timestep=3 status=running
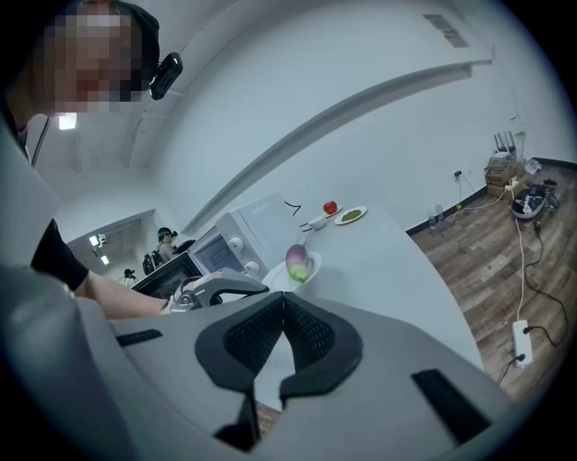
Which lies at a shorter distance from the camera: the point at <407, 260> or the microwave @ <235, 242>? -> The nearer one is the point at <407, 260>.
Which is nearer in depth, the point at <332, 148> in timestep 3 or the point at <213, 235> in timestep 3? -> The point at <213, 235> in timestep 3, I think.
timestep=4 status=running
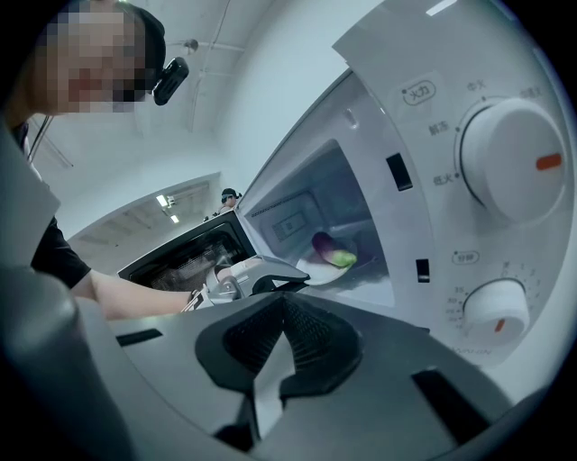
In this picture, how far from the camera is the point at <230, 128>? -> I'd estimate 1.811 m.
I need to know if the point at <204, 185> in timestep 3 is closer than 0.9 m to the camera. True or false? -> false
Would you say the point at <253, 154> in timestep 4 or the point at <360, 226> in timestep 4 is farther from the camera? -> The point at <253, 154> in timestep 4 is farther.
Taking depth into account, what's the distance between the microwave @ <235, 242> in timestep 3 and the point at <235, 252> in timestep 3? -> Approximately 0.029 m.
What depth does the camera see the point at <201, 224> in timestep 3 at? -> Depth: 2.034 m.
